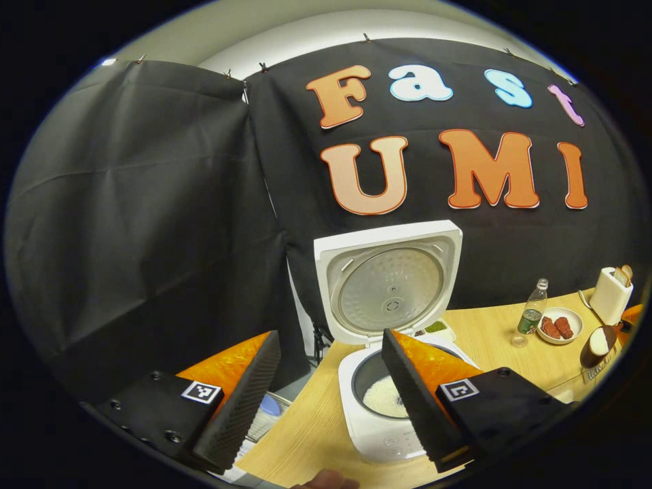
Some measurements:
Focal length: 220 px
depth from camera for the spot at x=161, y=175
I need it in centimeters. Digits only.
47.1

Of the spot at x=420, y=302 and the spot at x=310, y=328, is the latter farther from the camera? Reply YES or NO.
YES.

Report the depth value at the spot at x=403, y=111. I need it in centimeters. Digits only.
58.8

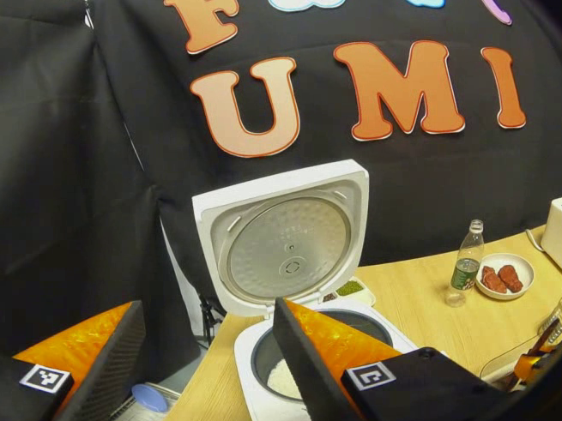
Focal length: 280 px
depth from camera for the spot at x=190, y=7
I need it in centimeters. Digits only.
62.0

Of the spot at x=154, y=357 and the spot at x=124, y=350, is the latter farther from the camera? Reply YES or NO.
NO.

Report the depth value at the spot at x=115, y=357. I need it in centimeters. Digits only.
8.3

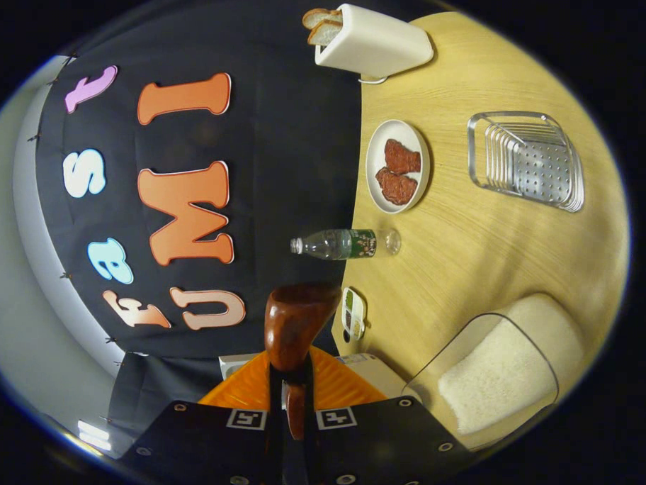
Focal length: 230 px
depth from camera for the small divided dish at pixel x=353, y=314
I need it in centimeters. Digits only.
68.4

Of the spot at x=390, y=327 and the brown wooden spoon at pixel x=294, y=319, is the latter farther from the camera? Reply YES or NO.
NO.

Report the depth value at the wooden table at pixel x=471, y=256. I need it in centimeters. Digits only.
28.2

